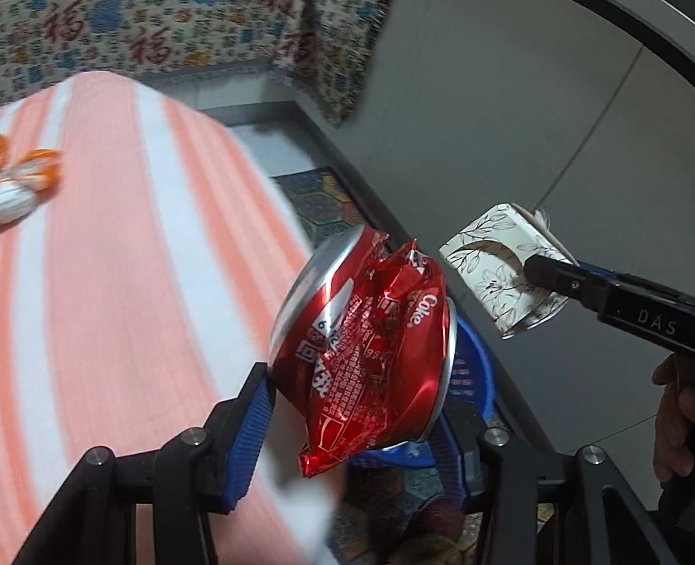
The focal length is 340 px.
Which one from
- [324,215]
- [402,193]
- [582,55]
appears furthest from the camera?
[324,215]

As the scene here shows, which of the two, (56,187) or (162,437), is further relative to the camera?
(56,187)

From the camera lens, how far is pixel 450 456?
7.6 centimetres

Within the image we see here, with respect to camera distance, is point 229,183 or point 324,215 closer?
point 229,183

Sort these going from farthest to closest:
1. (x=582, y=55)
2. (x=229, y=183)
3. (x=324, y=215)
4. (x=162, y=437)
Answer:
(x=324, y=215), (x=582, y=55), (x=229, y=183), (x=162, y=437)

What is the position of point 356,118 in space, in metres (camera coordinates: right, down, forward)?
(0.025, -0.431, 0.834)

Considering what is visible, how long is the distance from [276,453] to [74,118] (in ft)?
1.157

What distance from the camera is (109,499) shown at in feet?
0.161

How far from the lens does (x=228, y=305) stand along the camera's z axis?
6.77 inches

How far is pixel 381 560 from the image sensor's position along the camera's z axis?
0.464 metres

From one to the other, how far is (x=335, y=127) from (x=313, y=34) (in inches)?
11.26

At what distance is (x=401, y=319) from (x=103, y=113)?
0.344m

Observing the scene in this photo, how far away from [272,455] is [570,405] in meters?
0.621

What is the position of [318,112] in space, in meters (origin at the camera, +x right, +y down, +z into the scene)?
(-0.087, -0.522, 0.960)

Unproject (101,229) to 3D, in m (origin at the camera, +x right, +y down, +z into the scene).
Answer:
(-0.157, -0.033, 0.177)

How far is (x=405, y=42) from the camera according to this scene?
1.985 ft

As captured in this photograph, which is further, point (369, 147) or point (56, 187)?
point (369, 147)

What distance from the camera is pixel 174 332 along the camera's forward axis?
15.6 cm

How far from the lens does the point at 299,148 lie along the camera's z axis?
1.086m

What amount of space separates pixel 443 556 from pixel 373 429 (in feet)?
1.711

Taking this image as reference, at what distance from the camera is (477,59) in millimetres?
488

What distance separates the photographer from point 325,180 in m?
1.015

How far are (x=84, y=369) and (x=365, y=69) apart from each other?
2.784 feet
